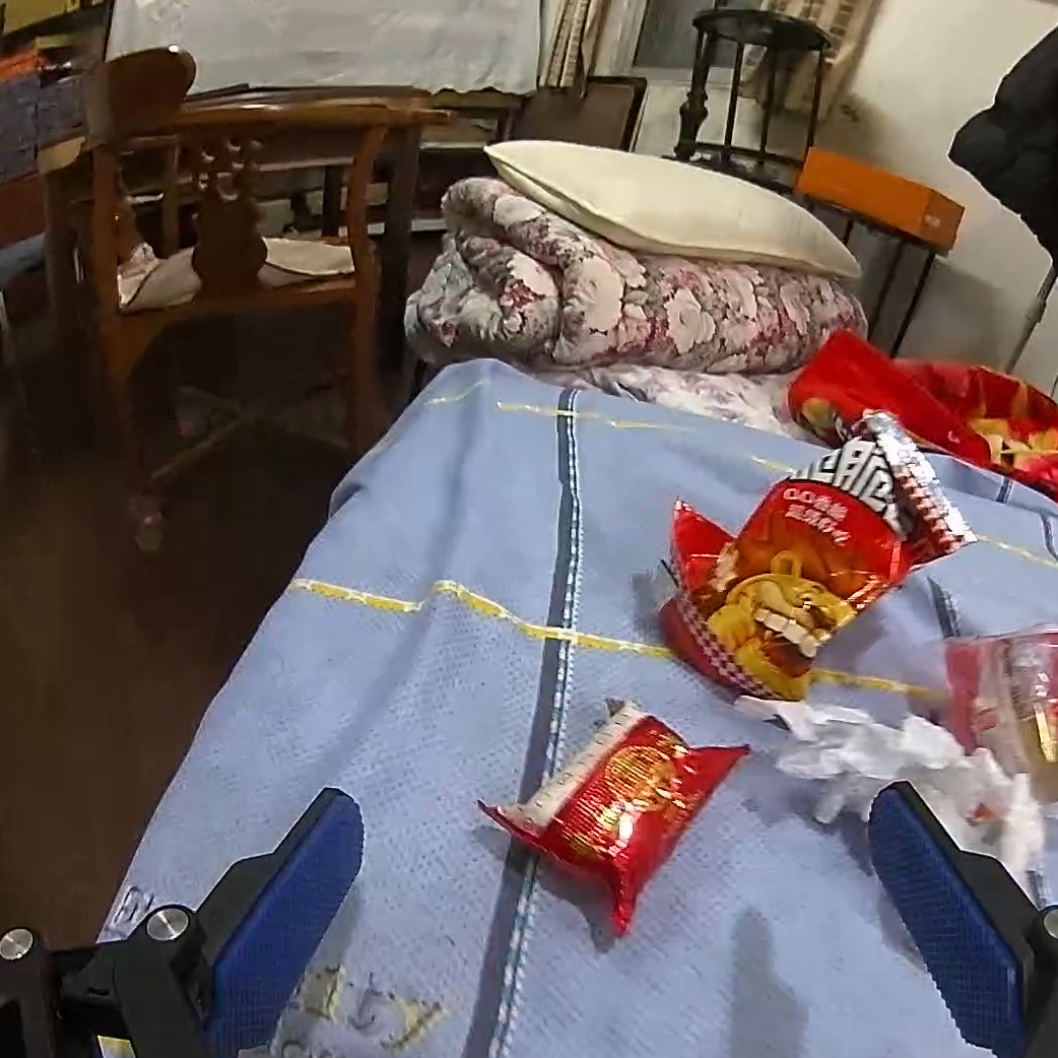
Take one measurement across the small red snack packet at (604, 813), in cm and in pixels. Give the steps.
Actual span ≈ 4.4 cm
Edge pixels: (556, 866), (679, 734)
Apparent span = √((679 - 556)² + (866 - 734)²) = 180 px
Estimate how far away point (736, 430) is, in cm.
34.5
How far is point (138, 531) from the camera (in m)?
0.813
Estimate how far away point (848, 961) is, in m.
0.138
